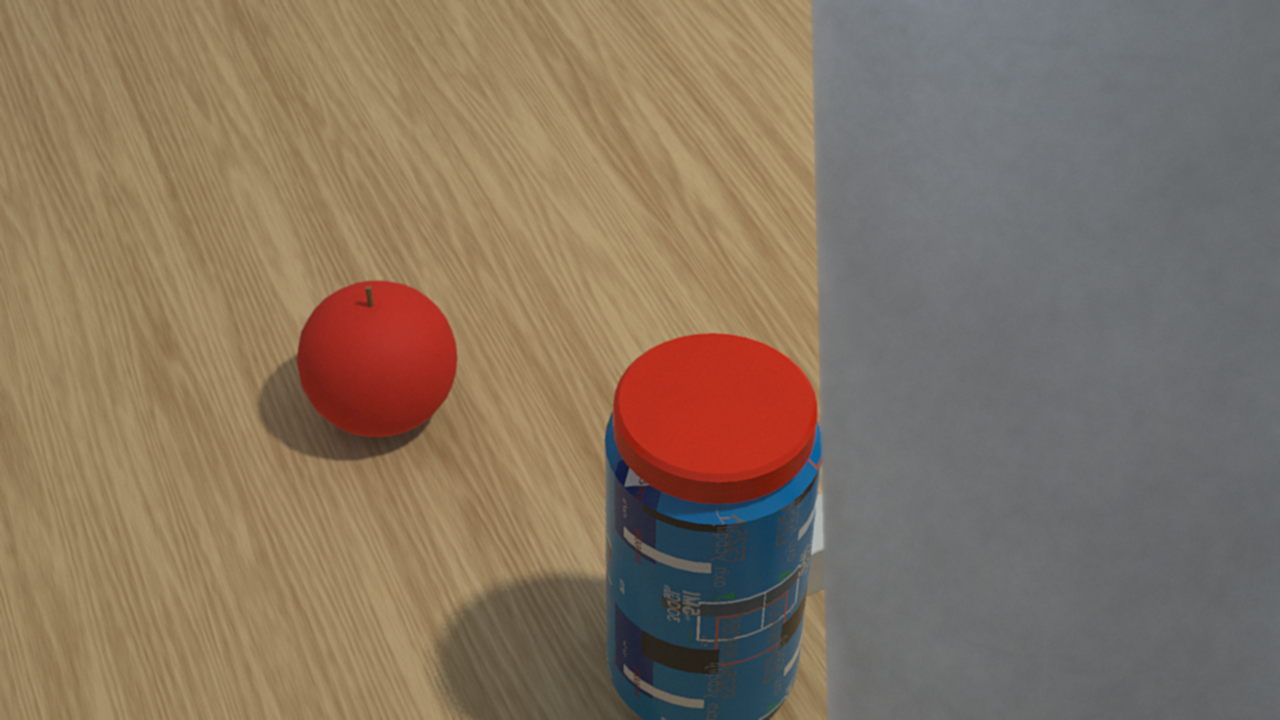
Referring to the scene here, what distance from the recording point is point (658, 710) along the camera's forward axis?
0.72m

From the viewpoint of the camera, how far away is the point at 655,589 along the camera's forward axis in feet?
2.20

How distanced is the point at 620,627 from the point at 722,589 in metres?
0.06

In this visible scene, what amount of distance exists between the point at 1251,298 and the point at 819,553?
1.923 feet

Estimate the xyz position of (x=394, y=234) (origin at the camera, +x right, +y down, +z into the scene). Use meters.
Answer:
(-0.120, -0.062, 0.935)

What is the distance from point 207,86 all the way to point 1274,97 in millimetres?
902

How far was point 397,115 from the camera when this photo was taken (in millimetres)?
1001

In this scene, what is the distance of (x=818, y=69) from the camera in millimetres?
206

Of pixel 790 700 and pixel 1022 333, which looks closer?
pixel 1022 333

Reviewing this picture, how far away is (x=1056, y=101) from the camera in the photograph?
0.573 feet

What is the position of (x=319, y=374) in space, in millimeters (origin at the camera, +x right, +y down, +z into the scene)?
(-135, 6, 804)

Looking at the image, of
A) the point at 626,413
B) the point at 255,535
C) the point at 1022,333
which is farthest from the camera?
the point at 255,535

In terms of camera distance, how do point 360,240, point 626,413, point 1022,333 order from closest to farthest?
1. point 1022,333
2. point 626,413
3. point 360,240

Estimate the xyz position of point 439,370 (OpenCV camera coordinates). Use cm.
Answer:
(-8.5, 0.4, 81.2)

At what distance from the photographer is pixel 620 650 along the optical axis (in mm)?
716

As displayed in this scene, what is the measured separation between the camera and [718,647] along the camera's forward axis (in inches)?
26.97

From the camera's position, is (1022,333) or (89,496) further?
(89,496)

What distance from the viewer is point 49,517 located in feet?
2.65

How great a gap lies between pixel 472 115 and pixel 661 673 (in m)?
0.40

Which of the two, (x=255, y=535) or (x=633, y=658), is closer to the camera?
(x=633, y=658)

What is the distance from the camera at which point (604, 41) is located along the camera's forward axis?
1.05 meters

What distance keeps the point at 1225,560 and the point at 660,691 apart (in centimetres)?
52.0
